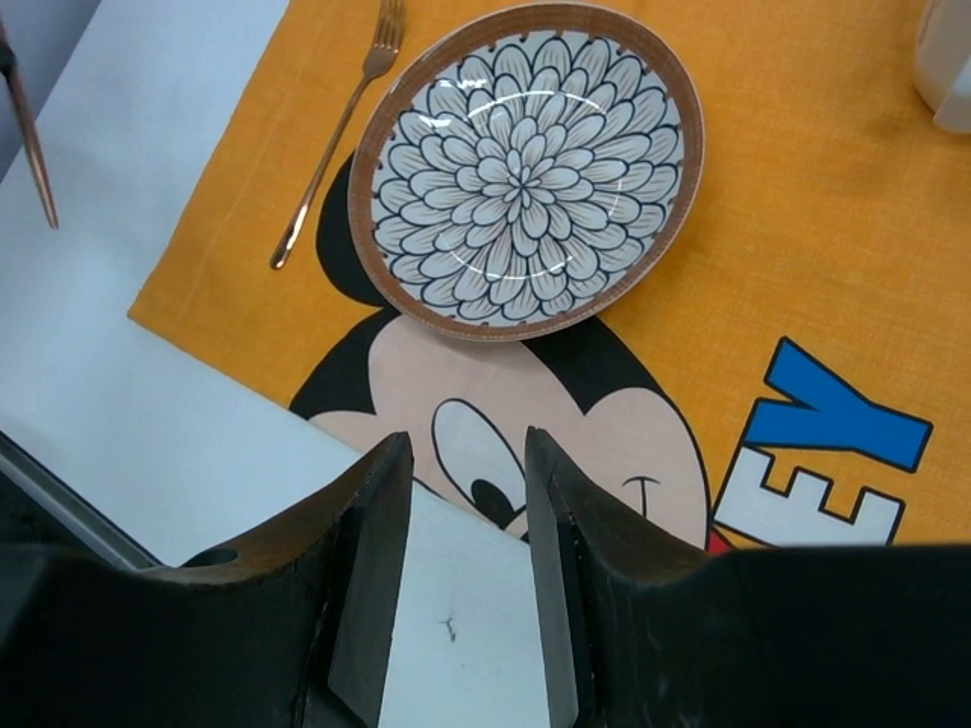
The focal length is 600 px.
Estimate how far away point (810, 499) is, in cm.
27.9
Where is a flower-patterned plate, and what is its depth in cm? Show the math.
Location: (527, 170)
Edge pixels: (377, 283), (675, 59)
Size in the image = sqrt((675 - 377)^2 + (283 - 59)^2) = 373 px
True size ≈ 20.2 cm
Depth = focal length * true size / size in the image = 600 * 20.2 / 373 = 32.5 cm
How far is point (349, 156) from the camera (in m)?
0.415
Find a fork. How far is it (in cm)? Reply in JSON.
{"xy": [389, 31], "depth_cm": 42.5}
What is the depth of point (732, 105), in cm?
33.2
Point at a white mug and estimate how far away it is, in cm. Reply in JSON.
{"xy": [942, 59], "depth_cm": 26.4}
